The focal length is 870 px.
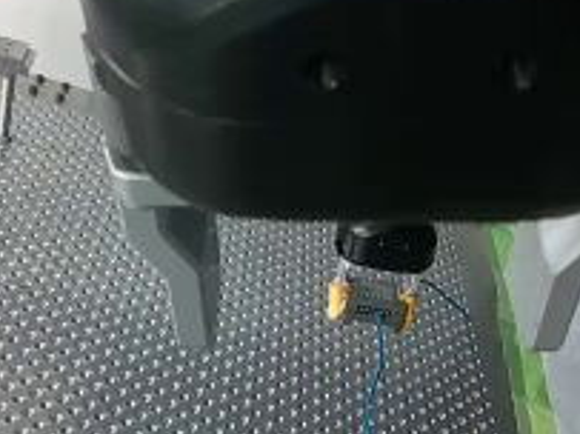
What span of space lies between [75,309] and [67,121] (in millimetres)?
317

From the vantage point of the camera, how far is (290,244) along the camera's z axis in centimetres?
91.8

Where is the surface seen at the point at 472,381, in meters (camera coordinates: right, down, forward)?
(0.175, 0.157, 0.820)

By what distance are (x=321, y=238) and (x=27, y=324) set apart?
1.148 ft

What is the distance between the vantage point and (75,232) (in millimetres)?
828

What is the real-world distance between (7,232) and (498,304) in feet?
1.690

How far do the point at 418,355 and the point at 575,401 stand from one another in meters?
0.169

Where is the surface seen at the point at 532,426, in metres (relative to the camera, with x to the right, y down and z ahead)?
(0.225, 0.194, 0.789)

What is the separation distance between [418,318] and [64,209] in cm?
36.8

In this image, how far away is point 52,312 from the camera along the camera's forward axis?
0.728 metres

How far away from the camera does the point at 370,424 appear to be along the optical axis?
0.698 metres

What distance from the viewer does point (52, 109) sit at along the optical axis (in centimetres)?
100.2

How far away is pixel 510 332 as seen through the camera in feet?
2.974

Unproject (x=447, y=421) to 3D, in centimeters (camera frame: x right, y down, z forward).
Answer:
(14.0, 18.2, 76.2)

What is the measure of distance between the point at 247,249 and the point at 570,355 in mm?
362

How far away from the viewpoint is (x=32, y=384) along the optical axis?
0.659 meters

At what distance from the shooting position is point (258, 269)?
865 millimetres

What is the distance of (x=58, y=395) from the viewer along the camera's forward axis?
655mm
